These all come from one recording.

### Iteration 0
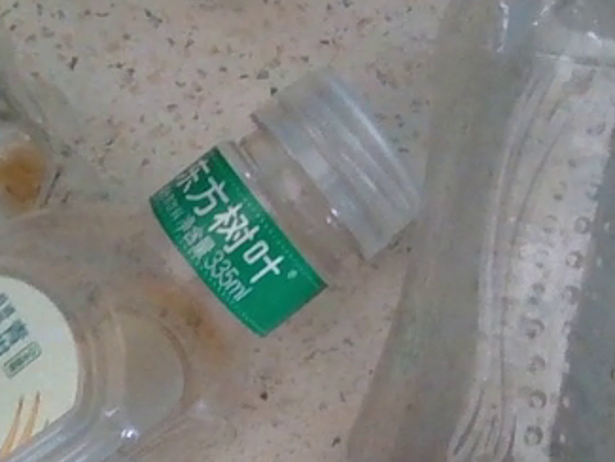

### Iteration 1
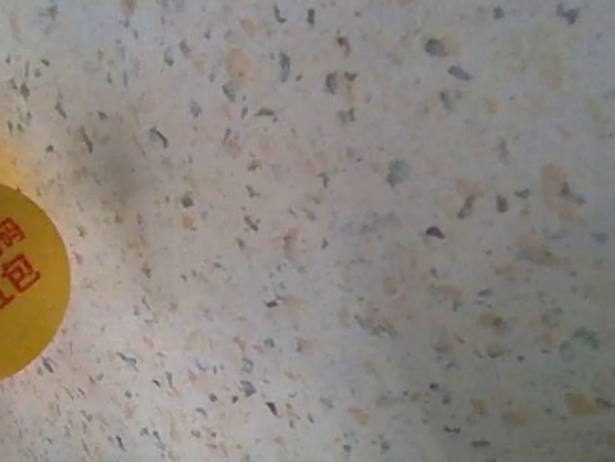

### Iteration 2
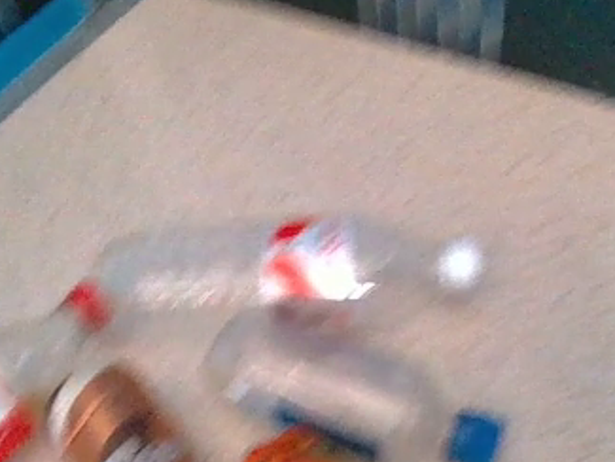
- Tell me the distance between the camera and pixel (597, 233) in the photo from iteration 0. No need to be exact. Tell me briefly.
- 13 centimetres, roughly.

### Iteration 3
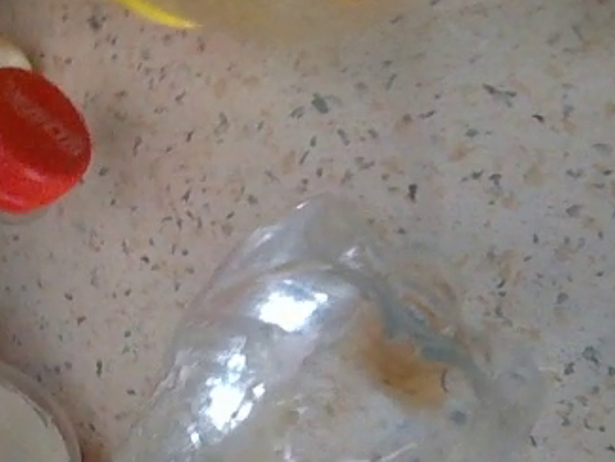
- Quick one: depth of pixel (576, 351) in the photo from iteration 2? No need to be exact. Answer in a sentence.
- That's 43 centimetres.

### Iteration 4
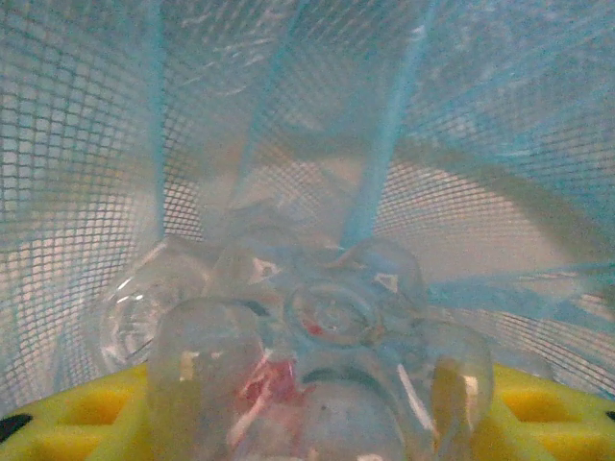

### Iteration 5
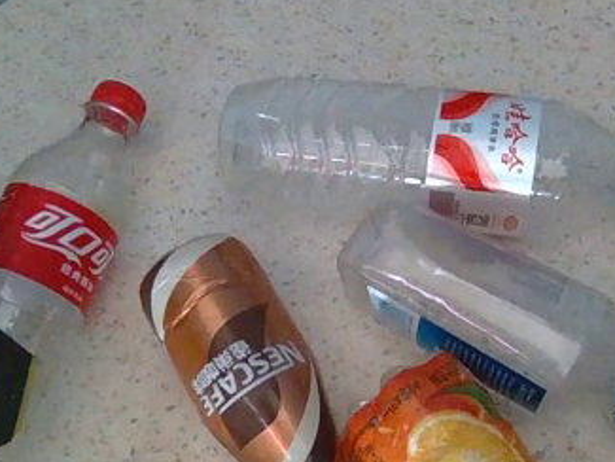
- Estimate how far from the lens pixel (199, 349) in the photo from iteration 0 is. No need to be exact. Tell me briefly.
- 16 centimetres from the camera.
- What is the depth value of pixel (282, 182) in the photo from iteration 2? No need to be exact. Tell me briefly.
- About 55 centimetres.
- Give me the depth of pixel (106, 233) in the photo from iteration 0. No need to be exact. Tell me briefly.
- 15 centimetres.
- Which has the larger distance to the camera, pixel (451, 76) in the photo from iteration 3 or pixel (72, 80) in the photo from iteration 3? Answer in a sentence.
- Pixel (72, 80) in the photo from iteration 3 is more distant.
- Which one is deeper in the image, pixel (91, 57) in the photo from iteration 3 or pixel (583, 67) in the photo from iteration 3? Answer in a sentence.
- It's pixel (91, 57) in the photo from iteration 3.
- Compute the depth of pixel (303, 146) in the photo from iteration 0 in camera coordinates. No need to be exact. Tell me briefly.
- About 15 centimetres from the camera.
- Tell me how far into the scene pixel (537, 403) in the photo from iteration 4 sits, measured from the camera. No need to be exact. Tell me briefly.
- About 7 centimetres from the camera.
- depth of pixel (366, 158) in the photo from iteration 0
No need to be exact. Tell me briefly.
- About 15 centimetres from the camera.
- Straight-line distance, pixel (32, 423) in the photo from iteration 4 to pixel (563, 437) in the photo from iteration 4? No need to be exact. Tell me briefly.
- Somewhere around 8 centimetres.
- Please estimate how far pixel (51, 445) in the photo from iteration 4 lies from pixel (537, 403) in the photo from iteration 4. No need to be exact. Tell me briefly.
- Straight line: 8 centimetres.
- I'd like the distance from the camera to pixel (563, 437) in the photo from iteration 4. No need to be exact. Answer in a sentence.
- It's roughly 6 centimetres from the lens.
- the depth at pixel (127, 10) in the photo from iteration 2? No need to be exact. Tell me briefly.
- Roughly 75 centimetres from the viewpoint.
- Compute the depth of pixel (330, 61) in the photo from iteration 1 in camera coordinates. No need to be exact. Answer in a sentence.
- Pixel (330, 61) in the photo from iteration 1 sits about 9 centimetres away.
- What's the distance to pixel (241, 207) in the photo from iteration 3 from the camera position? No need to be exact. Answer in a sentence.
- It's roughly 18 centimetres from the lens.
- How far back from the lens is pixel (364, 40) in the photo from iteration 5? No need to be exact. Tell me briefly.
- 47 centimetres or so.
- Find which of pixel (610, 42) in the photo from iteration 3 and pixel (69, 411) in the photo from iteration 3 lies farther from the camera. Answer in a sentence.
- I think pixel (69, 411) in the photo from iteration 3.
